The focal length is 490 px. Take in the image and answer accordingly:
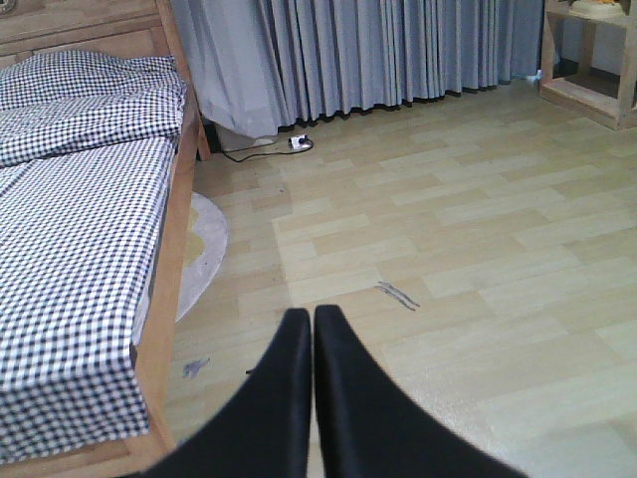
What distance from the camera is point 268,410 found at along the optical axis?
7.4 centimetres

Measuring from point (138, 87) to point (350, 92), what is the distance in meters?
1.291

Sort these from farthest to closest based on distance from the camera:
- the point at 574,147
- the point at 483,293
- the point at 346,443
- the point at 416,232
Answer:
1. the point at 574,147
2. the point at 416,232
3. the point at 483,293
4. the point at 346,443

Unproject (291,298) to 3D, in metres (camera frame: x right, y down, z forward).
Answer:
(-0.056, 0.265, 1.617)

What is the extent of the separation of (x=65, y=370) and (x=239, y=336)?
2.274 feet

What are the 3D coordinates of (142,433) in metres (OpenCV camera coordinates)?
(-0.299, 0.391, 0.900)

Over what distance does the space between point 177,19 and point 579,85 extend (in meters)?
2.200

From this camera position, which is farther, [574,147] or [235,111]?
[235,111]

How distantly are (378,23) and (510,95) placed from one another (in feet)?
2.978

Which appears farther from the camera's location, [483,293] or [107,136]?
[107,136]

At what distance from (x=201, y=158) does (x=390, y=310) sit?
1674mm

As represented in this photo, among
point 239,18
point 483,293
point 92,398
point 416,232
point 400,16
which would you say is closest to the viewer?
point 92,398

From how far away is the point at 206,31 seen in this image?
2.586 m

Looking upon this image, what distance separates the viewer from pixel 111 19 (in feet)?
7.936

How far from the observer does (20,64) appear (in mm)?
2348

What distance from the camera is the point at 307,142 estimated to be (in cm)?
278.6

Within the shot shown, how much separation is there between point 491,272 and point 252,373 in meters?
1.625

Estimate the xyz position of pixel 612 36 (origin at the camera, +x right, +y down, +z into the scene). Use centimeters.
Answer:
(163.5, -97.5, 267.3)

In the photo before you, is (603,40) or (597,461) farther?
(603,40)

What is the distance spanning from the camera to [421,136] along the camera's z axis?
2648 millimetres

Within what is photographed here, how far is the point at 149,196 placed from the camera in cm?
132.1

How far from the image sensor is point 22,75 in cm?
225.6

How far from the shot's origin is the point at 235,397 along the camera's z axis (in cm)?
7.7
